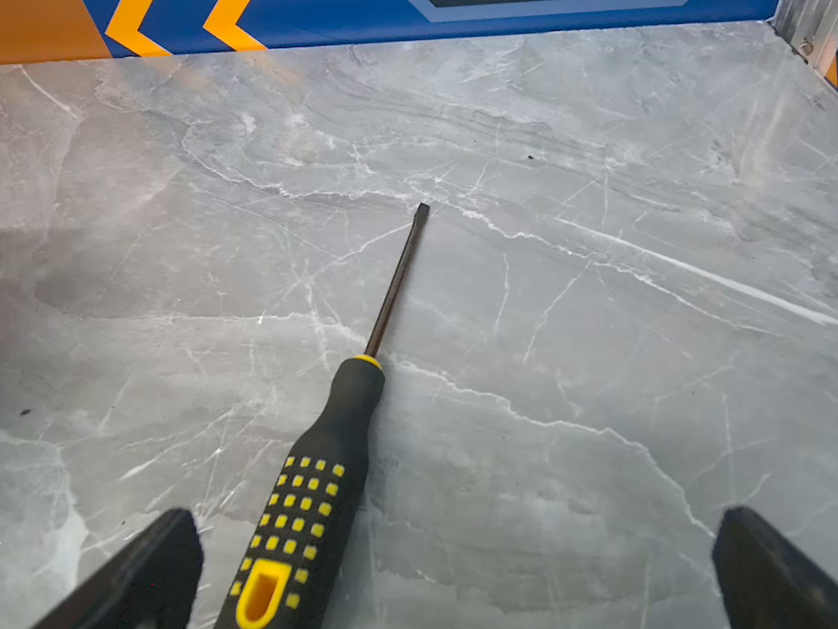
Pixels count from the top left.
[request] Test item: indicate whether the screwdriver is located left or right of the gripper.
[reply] left
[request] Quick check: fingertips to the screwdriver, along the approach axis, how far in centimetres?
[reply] 1.3 cm
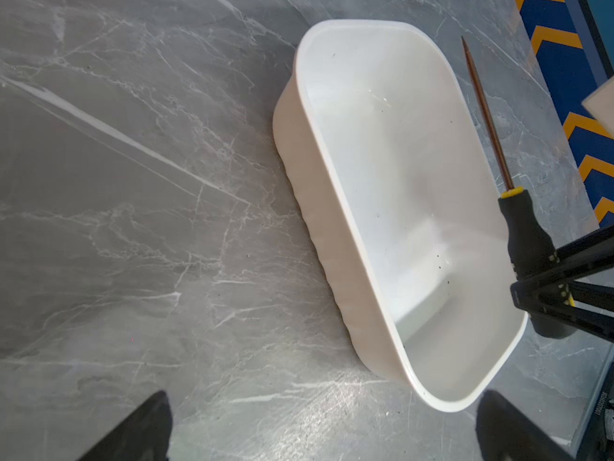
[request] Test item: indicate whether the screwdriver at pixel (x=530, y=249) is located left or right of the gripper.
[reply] right
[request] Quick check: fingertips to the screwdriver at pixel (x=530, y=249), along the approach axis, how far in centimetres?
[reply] 11.6 cm
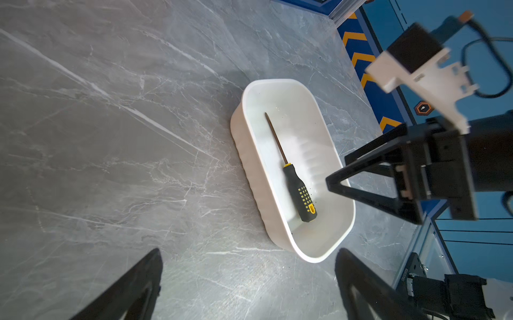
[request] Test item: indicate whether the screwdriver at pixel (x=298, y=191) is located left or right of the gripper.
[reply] right
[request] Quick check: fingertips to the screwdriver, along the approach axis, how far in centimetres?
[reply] 18.2 cm
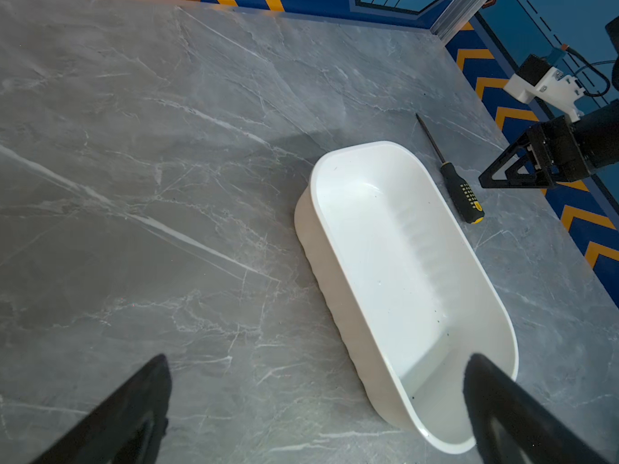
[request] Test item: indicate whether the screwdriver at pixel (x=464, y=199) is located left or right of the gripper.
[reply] right
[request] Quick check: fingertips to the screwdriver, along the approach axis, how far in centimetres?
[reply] 33.5 cm
